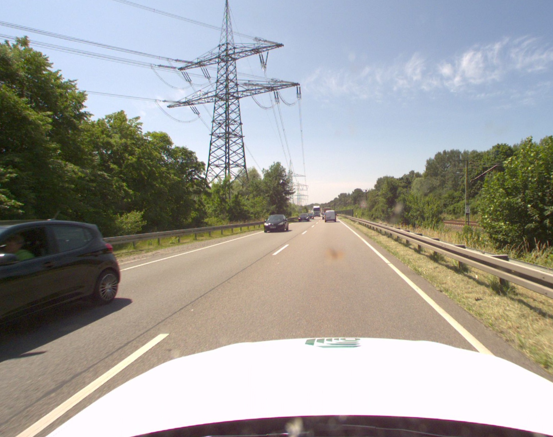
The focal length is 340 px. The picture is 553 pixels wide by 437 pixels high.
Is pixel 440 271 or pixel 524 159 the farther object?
pixel 524 159

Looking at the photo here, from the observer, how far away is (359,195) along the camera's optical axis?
35751 mm

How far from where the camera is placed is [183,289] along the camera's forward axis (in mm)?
7250

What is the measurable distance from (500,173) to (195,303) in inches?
437

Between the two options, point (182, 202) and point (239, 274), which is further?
point (182, 202)

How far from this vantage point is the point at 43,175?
54.8 feet

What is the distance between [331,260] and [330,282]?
3.14 meters

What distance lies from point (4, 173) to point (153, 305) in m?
12.4

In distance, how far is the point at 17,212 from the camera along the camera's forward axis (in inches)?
549

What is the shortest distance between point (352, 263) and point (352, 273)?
1749mm

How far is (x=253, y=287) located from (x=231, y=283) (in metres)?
0.59

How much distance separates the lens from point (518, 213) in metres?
11.0

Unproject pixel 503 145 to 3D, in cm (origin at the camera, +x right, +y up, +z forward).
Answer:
(4737, 1492, 6386)

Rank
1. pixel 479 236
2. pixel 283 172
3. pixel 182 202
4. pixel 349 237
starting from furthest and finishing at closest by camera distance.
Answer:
pixel 283 172 → pixel 182 202 → pixel 349 237 → pixel 479 236

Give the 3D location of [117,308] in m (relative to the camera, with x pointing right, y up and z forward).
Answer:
(-2.49, -1.43, 5.98)

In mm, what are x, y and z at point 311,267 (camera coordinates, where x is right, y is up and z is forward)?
(998, -1323, 9199)

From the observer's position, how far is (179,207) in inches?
1381

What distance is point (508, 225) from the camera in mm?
10119

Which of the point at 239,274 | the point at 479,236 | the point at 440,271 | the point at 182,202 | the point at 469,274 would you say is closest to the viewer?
the point at 469,274

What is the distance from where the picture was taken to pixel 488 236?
12025 mm

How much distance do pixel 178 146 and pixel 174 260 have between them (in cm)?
2453

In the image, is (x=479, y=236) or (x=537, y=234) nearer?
(x=537, y=234)

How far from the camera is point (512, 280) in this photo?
4.52 metres
